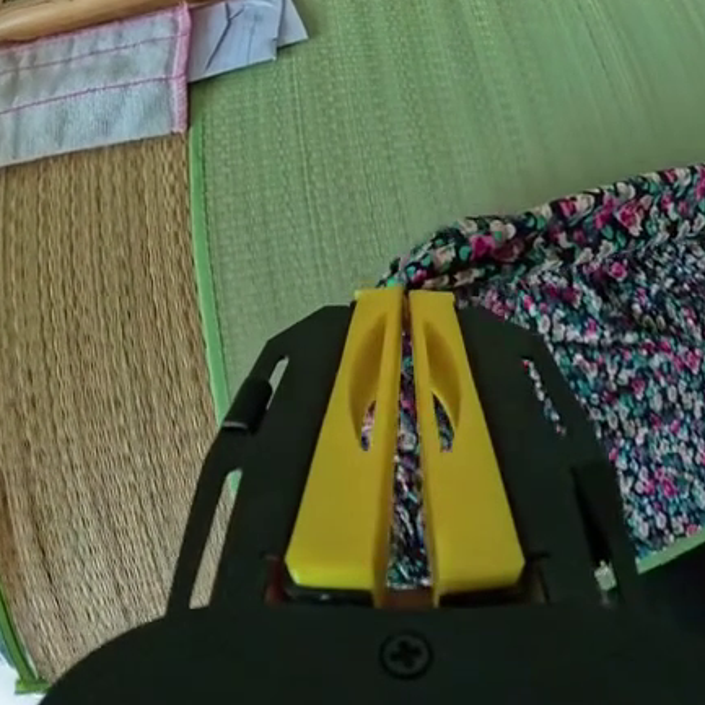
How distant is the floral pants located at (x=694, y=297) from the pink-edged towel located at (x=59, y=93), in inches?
Approx. 28.5 in.
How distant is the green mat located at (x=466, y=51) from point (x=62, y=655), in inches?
Approx. 30.1 in.
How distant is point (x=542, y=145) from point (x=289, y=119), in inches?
Approx. 10.4 in.
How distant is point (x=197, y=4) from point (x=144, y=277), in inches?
Approx. 12.6 in.
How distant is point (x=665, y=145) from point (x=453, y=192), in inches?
Approx. 11.4 in.
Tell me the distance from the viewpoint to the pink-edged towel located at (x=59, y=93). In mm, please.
Approx. 391 mm.
